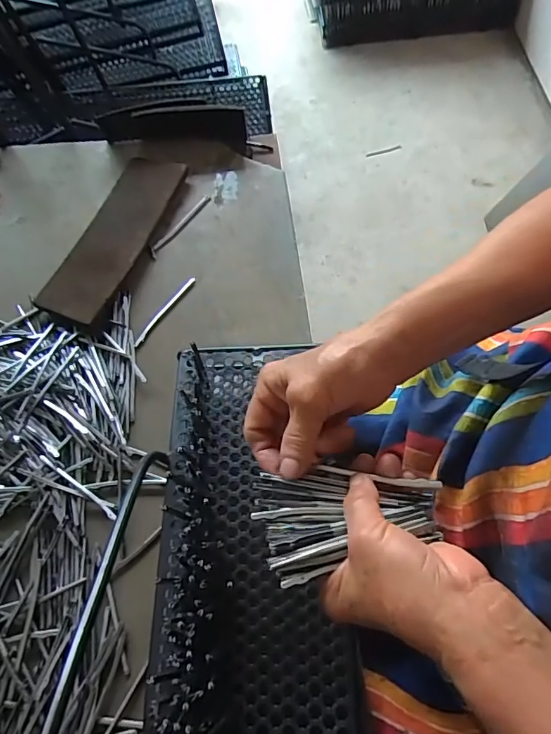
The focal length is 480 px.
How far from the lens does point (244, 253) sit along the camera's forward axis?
0.585 m

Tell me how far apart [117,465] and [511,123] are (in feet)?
4.757

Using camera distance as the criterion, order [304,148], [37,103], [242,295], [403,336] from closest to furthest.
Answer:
[403,336] → [242,295] → [37,103] → [304,148]

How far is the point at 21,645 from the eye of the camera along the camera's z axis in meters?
0.413

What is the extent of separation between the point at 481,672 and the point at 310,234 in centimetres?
112.7

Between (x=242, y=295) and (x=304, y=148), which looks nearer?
(x=242, y=295)

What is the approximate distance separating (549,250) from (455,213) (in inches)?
41.75

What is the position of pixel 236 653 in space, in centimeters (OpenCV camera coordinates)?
(-2.8, 20.4, 34.2)

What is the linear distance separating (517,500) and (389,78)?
1.541 m

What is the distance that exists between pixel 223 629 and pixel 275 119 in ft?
4.707

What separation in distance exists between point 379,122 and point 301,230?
1.538 feet

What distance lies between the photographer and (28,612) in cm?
42.3

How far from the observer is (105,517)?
464 millimetres

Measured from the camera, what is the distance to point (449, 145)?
138.0 centimetres

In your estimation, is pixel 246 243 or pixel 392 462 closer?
pixel 392 462

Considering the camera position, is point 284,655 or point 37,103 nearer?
point 284,655

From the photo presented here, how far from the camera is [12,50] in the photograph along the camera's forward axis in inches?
30.71

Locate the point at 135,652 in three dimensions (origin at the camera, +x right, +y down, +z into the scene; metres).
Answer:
(-0.121, 0.246, 0.414)

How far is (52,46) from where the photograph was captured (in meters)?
0.795

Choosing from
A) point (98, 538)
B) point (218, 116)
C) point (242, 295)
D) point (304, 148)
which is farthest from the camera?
point (304, 148)

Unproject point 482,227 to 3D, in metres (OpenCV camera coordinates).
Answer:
(0.546, -0.367, 1.266)

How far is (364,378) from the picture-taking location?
1.062 ft

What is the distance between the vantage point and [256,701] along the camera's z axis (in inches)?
12.98
